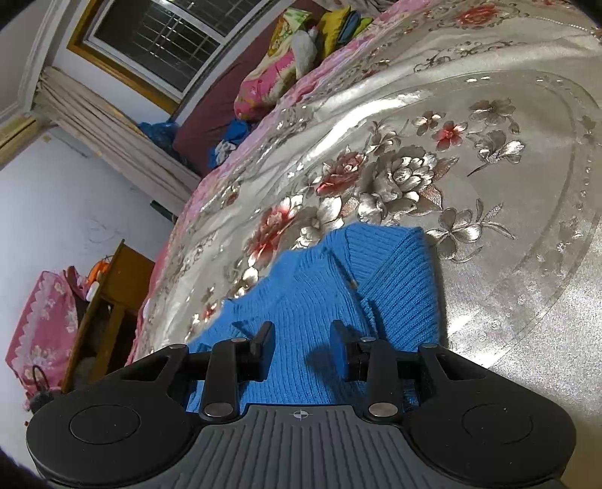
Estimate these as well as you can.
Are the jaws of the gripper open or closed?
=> Open
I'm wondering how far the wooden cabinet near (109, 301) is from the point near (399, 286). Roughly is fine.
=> Approximately 59in.
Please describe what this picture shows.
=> A black two-jawed gripper is positioned before a blue ribbed garment or cloth on a shiny, floral-patterned covering, with a window, a curtain, a wooden piece of furniture and a pile of fabrics in the background of a room.
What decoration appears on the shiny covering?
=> It is decorated with red and silver flowers and leaves.
